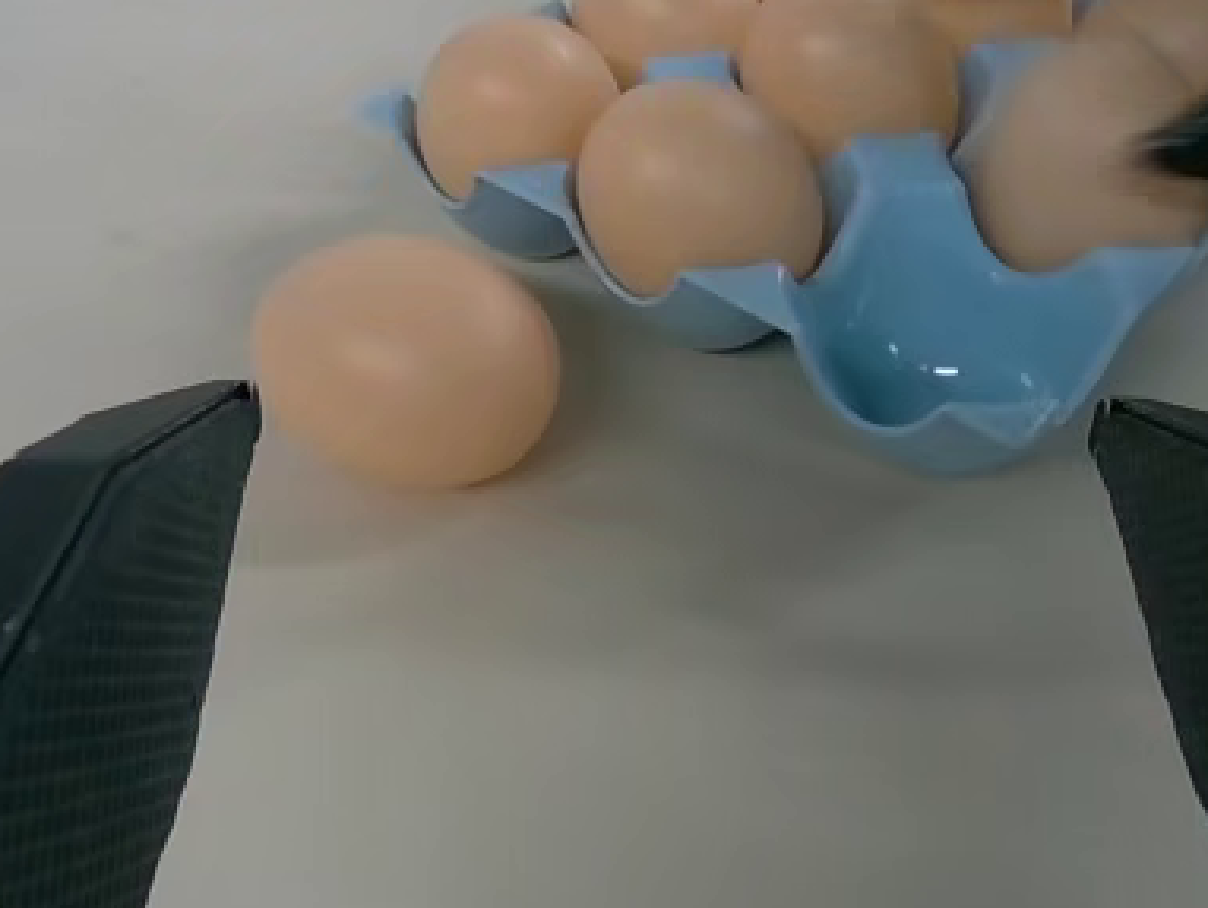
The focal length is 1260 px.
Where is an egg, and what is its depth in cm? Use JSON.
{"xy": [694, 181], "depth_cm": 20.4}
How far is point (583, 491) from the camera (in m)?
0.205
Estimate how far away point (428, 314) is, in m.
0.191
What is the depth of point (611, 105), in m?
0.215
